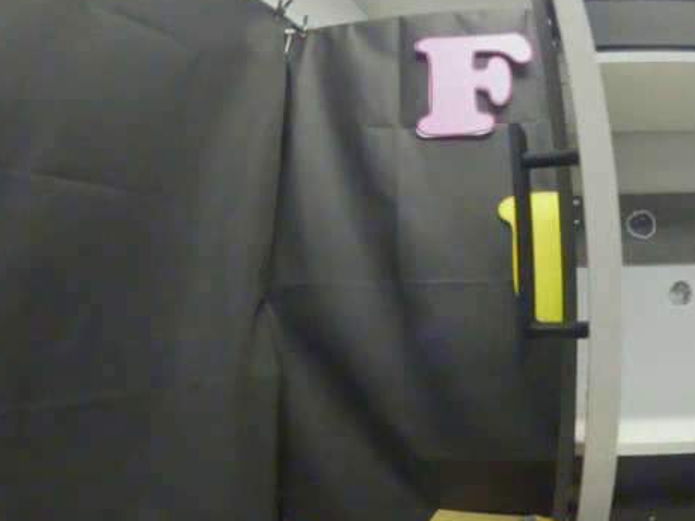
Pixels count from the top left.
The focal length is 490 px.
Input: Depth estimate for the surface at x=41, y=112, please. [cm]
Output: About 64.8 centimetres
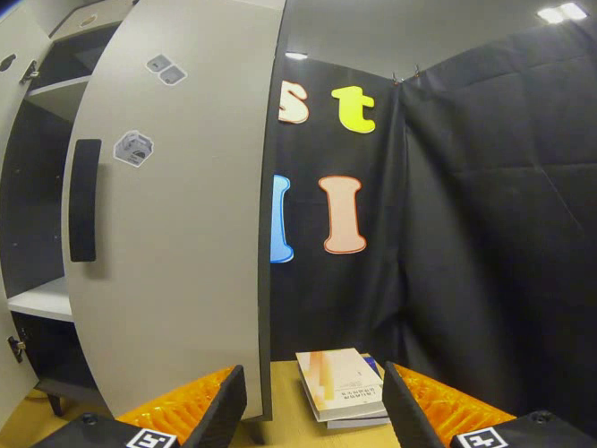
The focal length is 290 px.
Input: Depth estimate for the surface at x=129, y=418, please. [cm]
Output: About 7.2 centimetres
